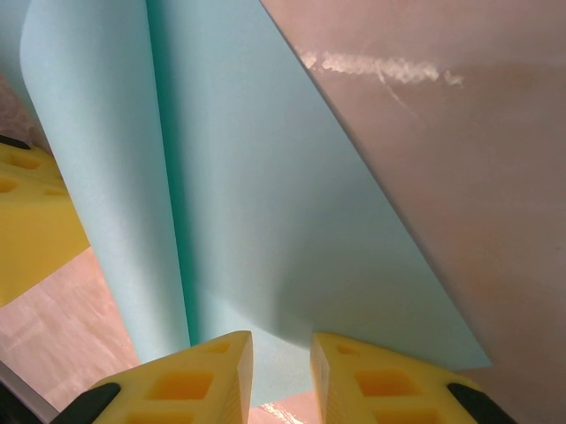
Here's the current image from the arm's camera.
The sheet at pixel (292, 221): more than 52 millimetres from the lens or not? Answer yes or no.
Yes.
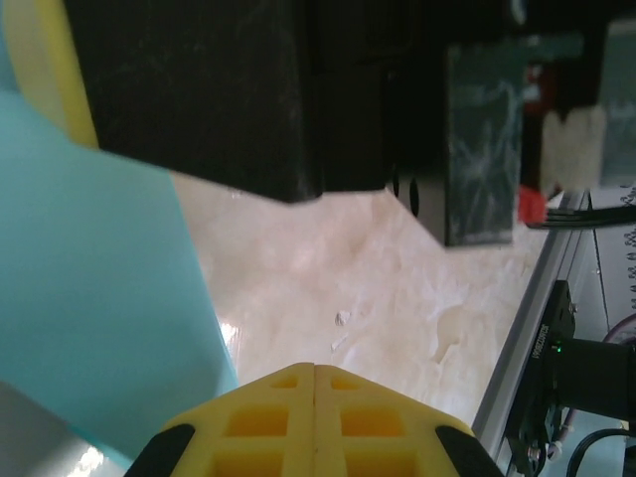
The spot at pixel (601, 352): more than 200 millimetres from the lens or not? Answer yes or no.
Yes.
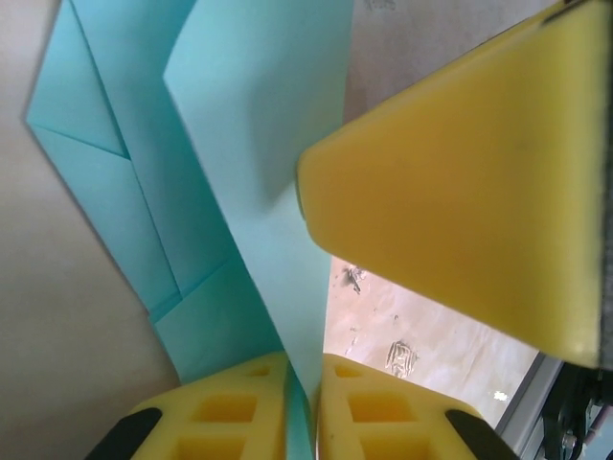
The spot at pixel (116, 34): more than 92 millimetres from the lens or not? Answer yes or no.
No.
